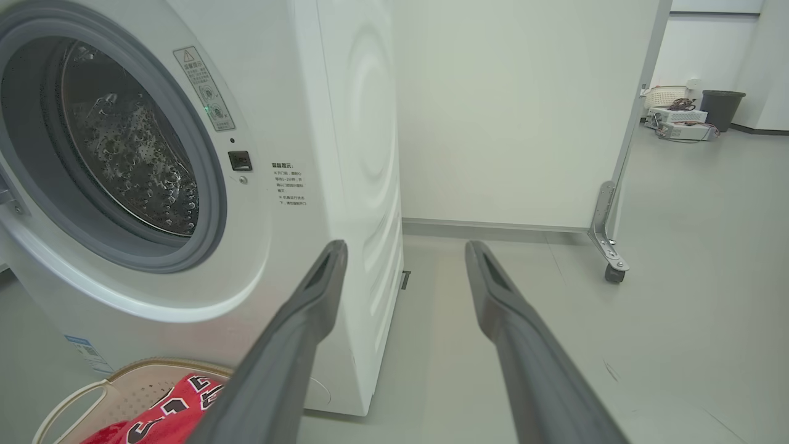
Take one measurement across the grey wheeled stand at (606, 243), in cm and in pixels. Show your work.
Physical size ≈ 25.6 cm
Edges: (599, 193), (613, 282)
Apparent size = √((613 − 599)² + (282 − 193)²) = 90 px
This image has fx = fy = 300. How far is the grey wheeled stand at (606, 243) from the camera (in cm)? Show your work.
Depth = focal length × physical size / apparent size = 300 × 25.6 / 90 = 85.3 cm
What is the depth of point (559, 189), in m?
0.872
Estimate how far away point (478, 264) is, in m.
0.102
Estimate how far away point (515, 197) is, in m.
0.909
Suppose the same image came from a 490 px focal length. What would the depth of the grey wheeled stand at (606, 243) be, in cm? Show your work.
Depth = focal length × physical size / apparent size = 490 × 25.6 / 90 = 139.4 cm
